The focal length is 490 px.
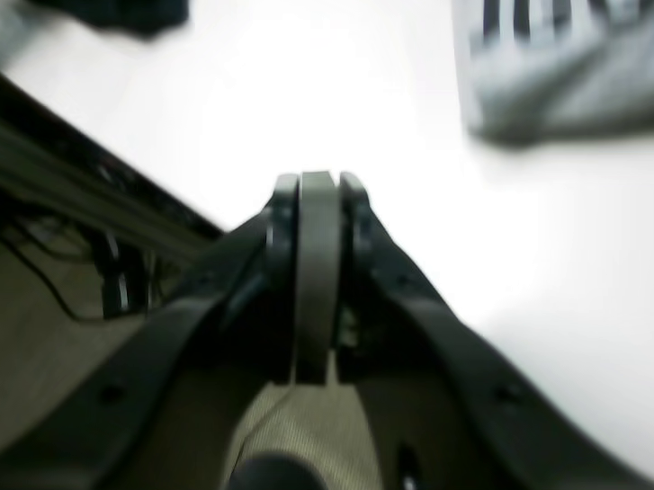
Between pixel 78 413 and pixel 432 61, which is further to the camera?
pixel 432 61

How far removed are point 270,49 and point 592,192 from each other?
212 mm

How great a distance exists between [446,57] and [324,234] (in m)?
0.20

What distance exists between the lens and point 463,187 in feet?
0.76

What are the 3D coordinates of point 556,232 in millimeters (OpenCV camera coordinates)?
(97, -5, 208)

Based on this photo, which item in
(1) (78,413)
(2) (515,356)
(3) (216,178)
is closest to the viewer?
(1) (78,413)

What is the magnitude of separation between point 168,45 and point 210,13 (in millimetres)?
39

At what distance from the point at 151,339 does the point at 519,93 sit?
21.6 centimetres

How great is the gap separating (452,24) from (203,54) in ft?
0.56

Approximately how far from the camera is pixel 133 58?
0.36 metres

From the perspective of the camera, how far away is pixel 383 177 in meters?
0.25

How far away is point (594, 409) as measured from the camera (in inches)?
7.11

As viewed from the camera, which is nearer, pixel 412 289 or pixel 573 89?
pixel 412 289

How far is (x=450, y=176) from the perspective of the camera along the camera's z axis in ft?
0.77

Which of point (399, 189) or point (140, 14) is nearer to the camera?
point (399, 189)

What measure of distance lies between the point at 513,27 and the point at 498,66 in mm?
24

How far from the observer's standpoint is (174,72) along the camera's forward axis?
0.34 m

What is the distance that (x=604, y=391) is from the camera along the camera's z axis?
0.18 metres

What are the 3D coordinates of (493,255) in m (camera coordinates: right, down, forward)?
(0.072, 0.005, 0.215)

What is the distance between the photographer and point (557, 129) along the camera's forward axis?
0.22m

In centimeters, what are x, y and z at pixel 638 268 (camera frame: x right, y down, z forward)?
(12.1, 0.9, 19.1)

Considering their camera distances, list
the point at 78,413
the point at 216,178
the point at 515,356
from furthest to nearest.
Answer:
the point at 216,178
the point at 515,356
the point at 78,413

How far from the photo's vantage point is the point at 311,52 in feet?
0.99
